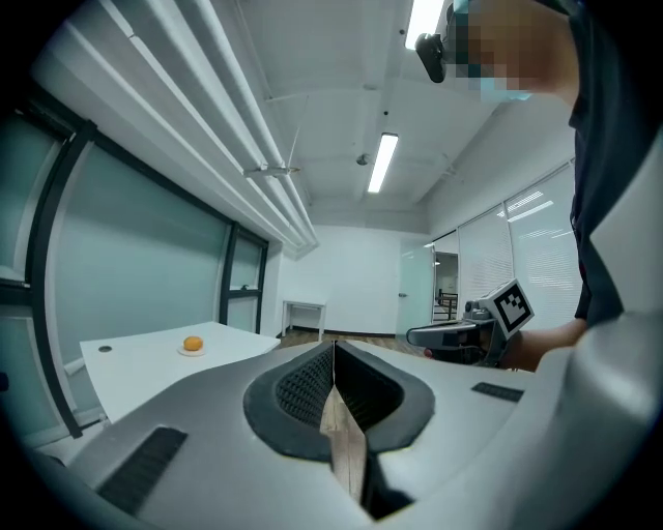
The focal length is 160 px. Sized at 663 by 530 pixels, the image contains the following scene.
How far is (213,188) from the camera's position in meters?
1.041

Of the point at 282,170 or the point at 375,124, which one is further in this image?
the point at 375,124

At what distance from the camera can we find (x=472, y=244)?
2.167m

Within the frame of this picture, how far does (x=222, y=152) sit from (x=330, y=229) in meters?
2.889

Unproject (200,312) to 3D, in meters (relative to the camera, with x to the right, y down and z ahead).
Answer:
(-1.408, 0.514, 1.323)

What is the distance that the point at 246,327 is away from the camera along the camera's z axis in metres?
2.206

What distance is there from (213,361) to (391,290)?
3.430 meters

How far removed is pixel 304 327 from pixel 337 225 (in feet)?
8.353

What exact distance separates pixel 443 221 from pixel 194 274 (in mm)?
4377

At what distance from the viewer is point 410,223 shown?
3640 mm

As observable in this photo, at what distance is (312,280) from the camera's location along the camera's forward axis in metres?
3.517

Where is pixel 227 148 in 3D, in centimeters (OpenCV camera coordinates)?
(-76.0, -83.0, 84.0)

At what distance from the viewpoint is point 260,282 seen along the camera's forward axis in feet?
8.316

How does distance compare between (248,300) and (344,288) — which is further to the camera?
(344,288)

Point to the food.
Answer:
(194, 345)

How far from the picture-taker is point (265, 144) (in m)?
0.859

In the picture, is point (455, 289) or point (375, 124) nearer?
point (375, 124)

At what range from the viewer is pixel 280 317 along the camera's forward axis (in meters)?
2.802
